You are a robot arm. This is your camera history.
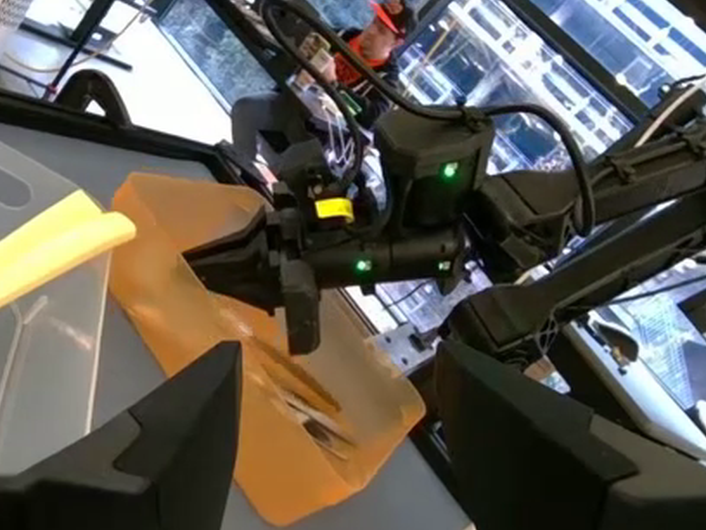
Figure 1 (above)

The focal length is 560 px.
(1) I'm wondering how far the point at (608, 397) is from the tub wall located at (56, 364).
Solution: Around 31.6 inches.
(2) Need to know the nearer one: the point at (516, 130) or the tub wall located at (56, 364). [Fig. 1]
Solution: The tub wall located at (56, 364).
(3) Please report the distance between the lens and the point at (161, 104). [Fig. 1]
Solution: Around 117.4 inches.
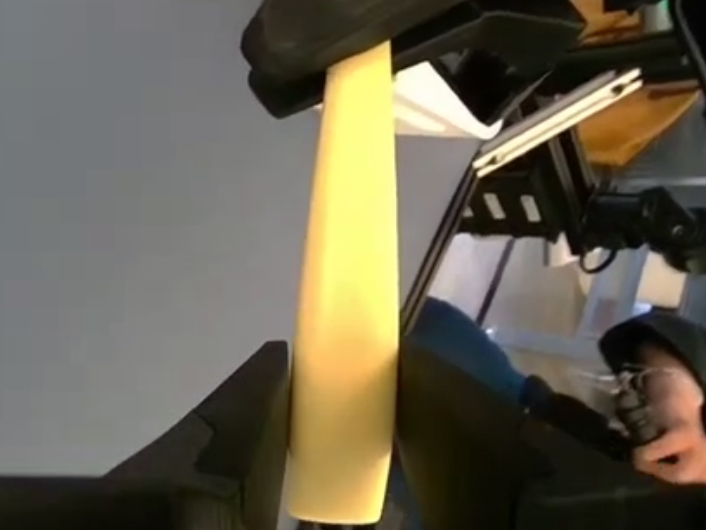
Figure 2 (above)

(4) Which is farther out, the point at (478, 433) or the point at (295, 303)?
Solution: The point at (295, 303).
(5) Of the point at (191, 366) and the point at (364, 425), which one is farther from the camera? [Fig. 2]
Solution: The point at (191, 366).
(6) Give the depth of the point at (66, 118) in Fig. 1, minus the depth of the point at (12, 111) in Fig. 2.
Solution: 9.5 inches.
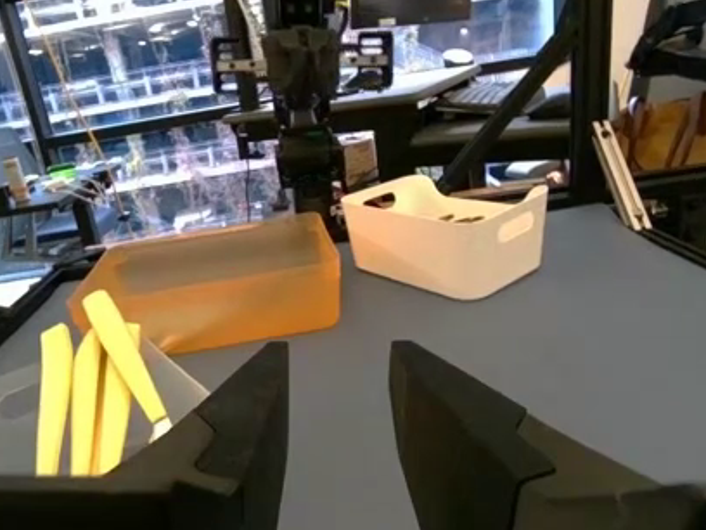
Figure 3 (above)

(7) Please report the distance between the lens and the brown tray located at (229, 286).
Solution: Around 19.5 inches.
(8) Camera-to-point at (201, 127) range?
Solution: Around 126.8 inches.
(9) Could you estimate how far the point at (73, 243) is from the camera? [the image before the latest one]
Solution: Around 9.4 inches.
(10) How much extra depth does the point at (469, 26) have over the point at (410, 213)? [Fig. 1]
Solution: Around 116.1 inches.
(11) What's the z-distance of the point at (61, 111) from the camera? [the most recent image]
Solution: Around 125.8 inches.
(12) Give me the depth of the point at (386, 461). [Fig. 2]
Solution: Around 3.9 inches.
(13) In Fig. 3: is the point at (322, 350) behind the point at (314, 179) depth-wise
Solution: No.
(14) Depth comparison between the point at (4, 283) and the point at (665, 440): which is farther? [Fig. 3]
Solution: The point at (4, 283).
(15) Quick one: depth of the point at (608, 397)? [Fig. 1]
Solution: Around 34.4 inches.
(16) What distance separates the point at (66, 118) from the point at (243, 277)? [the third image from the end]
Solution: Around 8.9 inches.
